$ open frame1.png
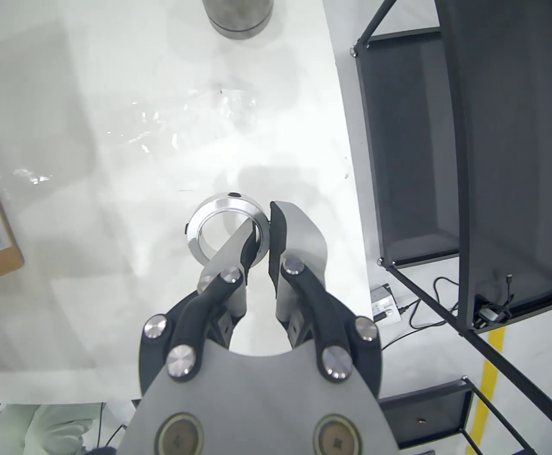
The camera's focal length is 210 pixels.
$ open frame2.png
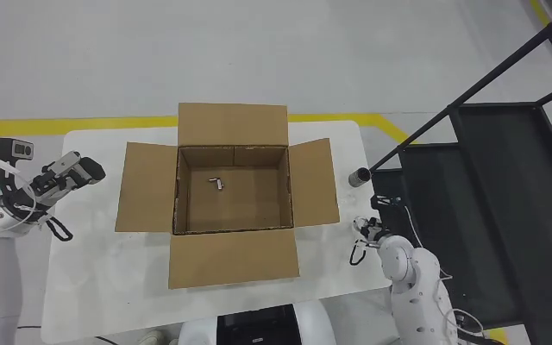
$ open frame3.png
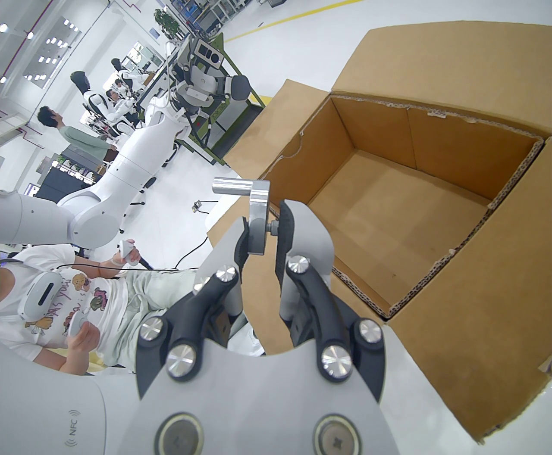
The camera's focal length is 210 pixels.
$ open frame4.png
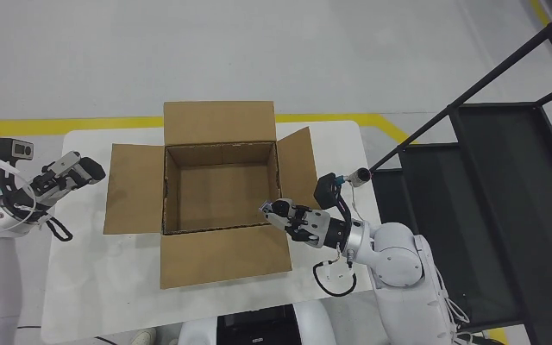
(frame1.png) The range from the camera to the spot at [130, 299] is 20.3 cm.
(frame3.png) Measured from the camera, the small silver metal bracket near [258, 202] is 12.3 cm away.
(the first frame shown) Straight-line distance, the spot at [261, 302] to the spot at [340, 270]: 8.5 cm.
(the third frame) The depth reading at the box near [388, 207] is 37.5 cm.
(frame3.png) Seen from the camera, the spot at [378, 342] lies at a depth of 6.6 cm.
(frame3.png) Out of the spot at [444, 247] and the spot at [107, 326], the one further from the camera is the spot at [107, 326].
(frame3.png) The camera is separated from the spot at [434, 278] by 17.7 cm.
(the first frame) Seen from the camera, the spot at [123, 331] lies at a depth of 21.2 cm.
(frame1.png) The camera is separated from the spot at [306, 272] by 8.4 cm.
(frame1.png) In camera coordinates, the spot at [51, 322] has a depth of 21.0 cm.
